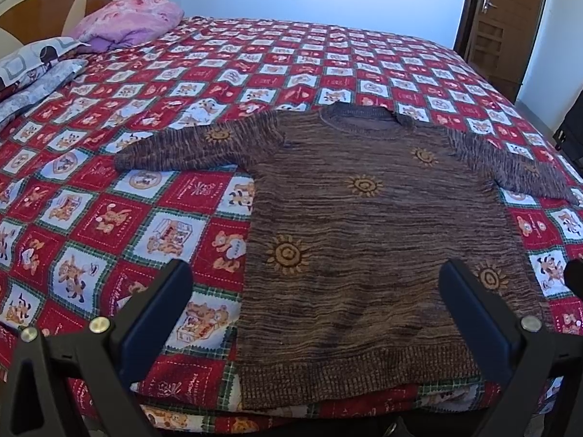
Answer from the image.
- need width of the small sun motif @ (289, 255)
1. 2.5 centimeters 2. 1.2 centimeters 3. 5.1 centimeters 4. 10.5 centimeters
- 3
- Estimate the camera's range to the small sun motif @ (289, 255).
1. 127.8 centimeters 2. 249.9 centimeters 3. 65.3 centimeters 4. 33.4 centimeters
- 4
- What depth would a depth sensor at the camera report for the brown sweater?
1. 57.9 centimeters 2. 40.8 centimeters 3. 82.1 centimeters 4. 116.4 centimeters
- 2
